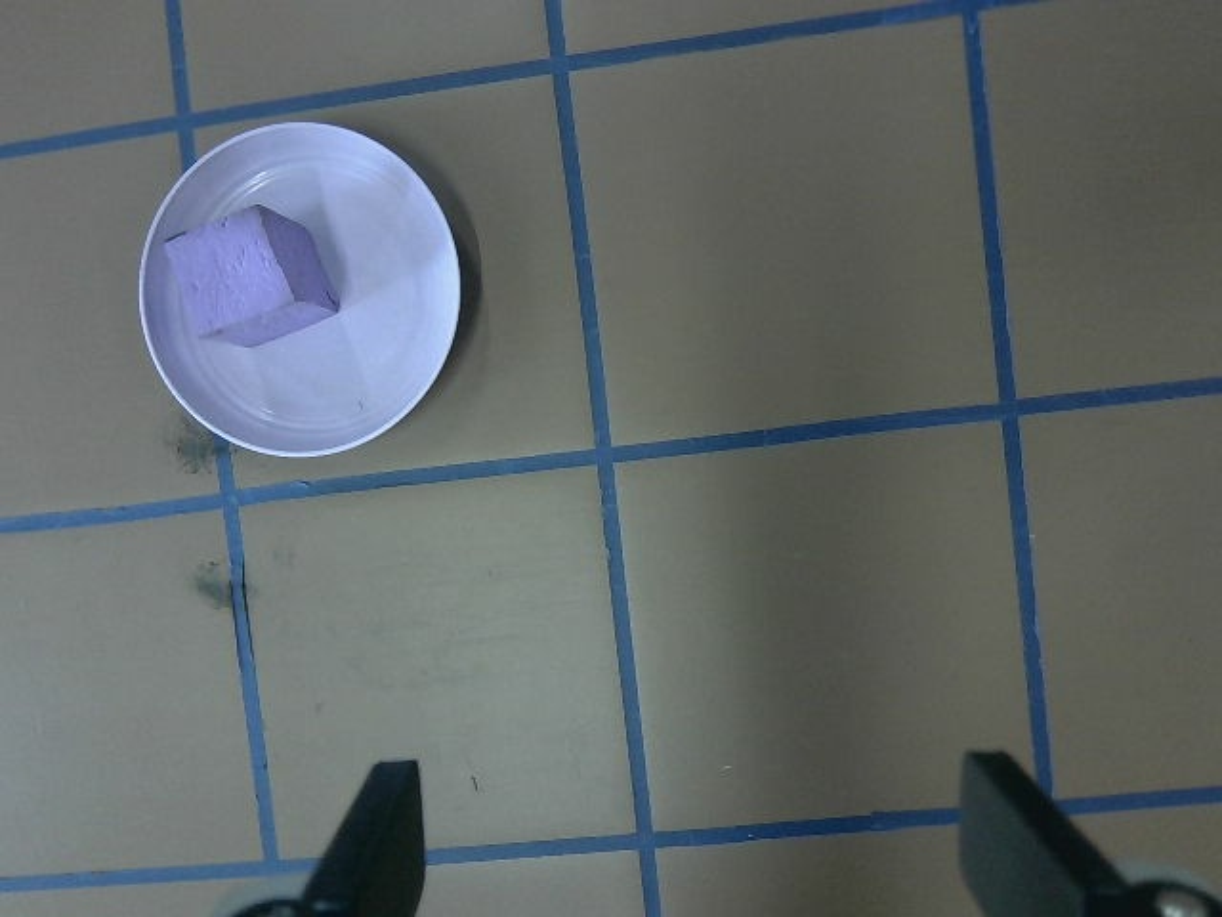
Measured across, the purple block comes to 8.4 centimeters.
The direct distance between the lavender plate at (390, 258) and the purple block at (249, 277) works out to 8.7 centimeters.
